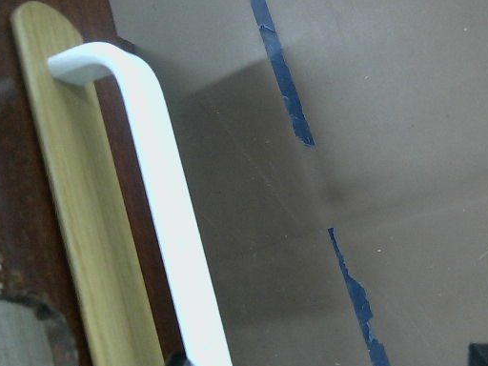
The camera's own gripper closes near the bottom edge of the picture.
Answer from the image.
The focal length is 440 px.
- How should I move — left/right, up/down — so the gripper aims at the white bar handle at (172, 235)?
- Left 50 mm, then up 49 mm
- So how far away from us is the white bar handle at (172, 235) in this picture?
- Approx. 136 mm
